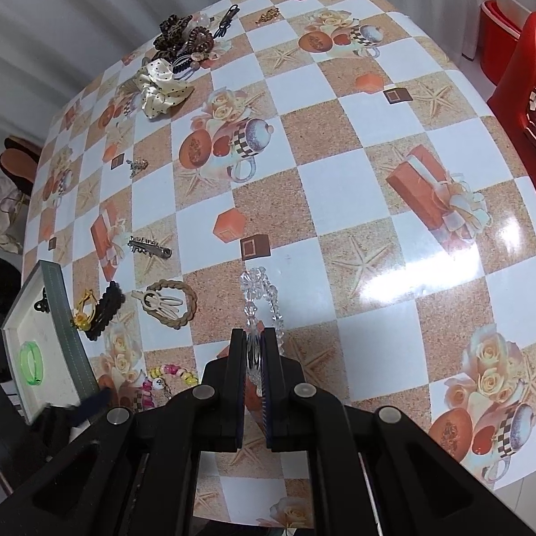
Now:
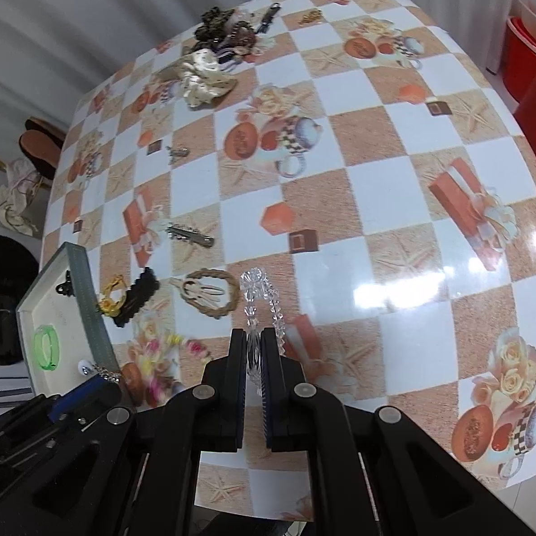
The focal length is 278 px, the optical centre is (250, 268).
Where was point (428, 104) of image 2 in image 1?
[385, 92]
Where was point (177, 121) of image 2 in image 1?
[138, 134]
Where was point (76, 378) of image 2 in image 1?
[59, 392]
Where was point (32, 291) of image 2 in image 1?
[15, 309]
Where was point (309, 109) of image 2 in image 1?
[261, 110]
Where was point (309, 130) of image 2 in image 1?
[260, 131]
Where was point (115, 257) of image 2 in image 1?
[86, 273]
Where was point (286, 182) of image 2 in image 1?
[238, 188]
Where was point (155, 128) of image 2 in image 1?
[118, 142]
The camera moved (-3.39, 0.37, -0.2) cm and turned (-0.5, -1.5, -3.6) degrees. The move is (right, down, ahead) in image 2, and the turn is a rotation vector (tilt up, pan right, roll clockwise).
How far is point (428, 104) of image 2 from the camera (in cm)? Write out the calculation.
Match in image 1: (385, 92)
Lens distortion: too large to triangulate
Estimated depth ~ 20.4 cm
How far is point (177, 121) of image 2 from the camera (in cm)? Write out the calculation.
Match in image 1: (138, 134)
Lens distortion: too large to triangulate
Estimated depth ~ 33.1 cm
